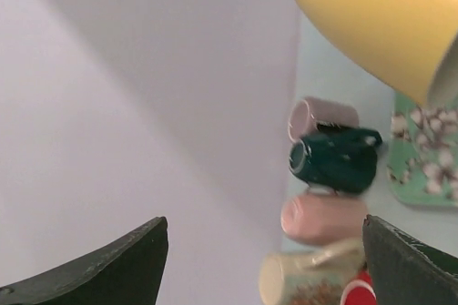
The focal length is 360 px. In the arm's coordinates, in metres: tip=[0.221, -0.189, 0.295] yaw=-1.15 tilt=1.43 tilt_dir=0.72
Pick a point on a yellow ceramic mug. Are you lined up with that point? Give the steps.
Yellow ceramic mug: pixel (423, 25)
Going straight down, the gripper lands: right of the image
Gap right in the image: about 0.060 m (as if seen from straight overhead; perspective puts the point's pixel left of the landing spot)
Gap up in the image: about 0.073 m
Image right, in the arm's axes = (cos(yaw), sin(yaw)) = (cos(-1.15), sin(-1.15)) = (0.408, -0.913)
Image up, in the arm's axes = (-sin(yaw), cos(yaw)) = (0.913, 0.408)
Move = gap right * image right + gap up * image up = 0.060 * (0.408, -0.913) + 0.073 * (0.913, 0.408) = (0.091, -0.025) m
Target = tip + move = (0.221, -0.189) + (0.091, -0.025) = (0.312, -0.214) m
Distance to move = sqrt(0.091^2 + (-0.025)^2) = 0.094 m
Lined up (within 0.02 m)? 0.094 >= 0.02, so no
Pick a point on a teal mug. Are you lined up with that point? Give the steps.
Teal mug: pixel (338, 161)
Going straight down, the gripper lands: right of the image
Gap right in the image: about -0.235 m
Gap up in the image: about 0.164 m
Image right, in the arm's axes = (cos(yaw), sin(yaw)) = (cos(-1.15), sin(-1.15)) = (0.408, -0.913)
Image up, in the arm's axes = (-sin(yaw), cos(yaw)) = (0.913, 0.408)
Move = gap right * image right + gap up * image up = -0.235 * (0.408, -0.913) + 0.164 * (0.913, 0.408) = (0.054, 0.281) m
Target = tip + move = (0.221, -0.189) + (0.054, 0.281) = (0.275, 0.092) m
Distance to move = sqrt(0.054^2 + 0.281^2) = 0.286 m
Lined up (within 0.02 m)? 0.286 >= 0.02, so no
